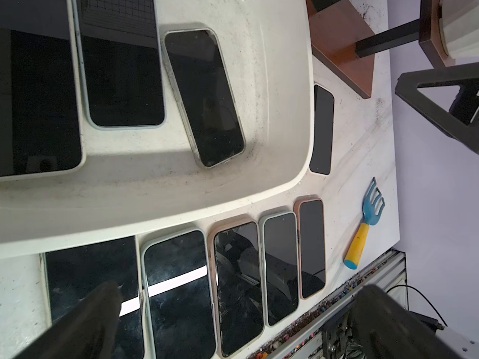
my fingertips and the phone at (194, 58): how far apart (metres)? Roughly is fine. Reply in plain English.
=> The gap from the gripper tips to the phone at (194, 58) is around 0.26 m.
